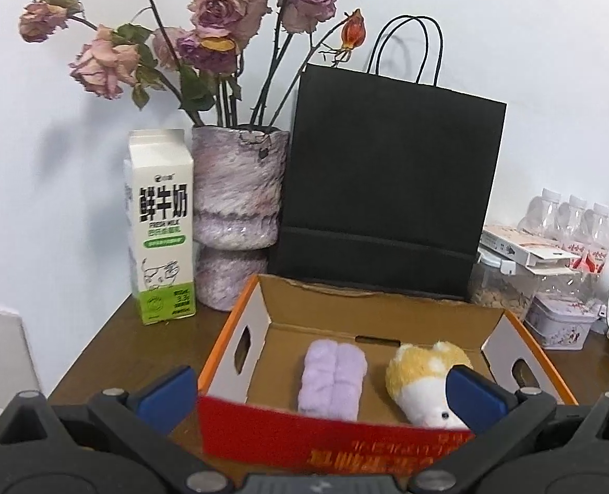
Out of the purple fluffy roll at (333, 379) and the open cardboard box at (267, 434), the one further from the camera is the purple fluffy roll.
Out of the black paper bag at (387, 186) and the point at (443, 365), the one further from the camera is the black paper bag at (387, 186).
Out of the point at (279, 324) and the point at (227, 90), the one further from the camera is the point at (279, 324).
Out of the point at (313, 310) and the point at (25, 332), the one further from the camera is the point at (25, 332).
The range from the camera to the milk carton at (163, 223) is 420 mm.
